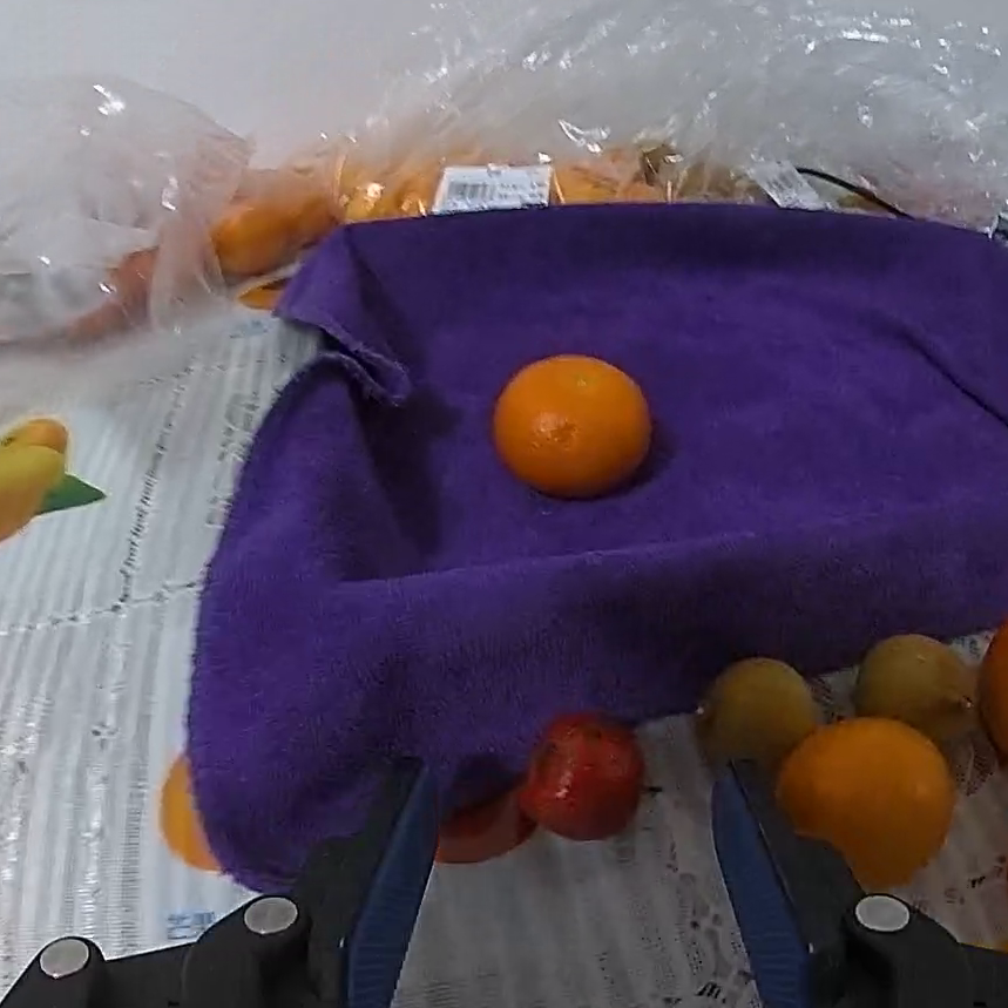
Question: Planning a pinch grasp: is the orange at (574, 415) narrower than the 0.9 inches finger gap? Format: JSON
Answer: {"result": false}

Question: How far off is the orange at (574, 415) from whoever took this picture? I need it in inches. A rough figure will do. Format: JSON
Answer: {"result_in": 7}

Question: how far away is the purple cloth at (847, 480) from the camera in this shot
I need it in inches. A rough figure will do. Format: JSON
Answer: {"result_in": 8}

